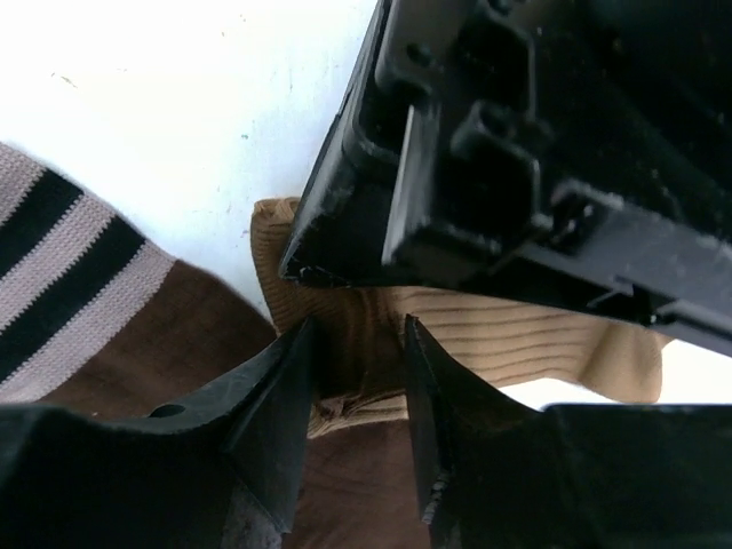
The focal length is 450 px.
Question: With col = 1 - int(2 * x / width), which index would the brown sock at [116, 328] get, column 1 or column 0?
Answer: Column 1

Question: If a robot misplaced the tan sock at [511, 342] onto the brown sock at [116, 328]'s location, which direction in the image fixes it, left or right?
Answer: Right

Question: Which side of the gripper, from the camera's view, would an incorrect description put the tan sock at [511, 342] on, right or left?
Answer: Left

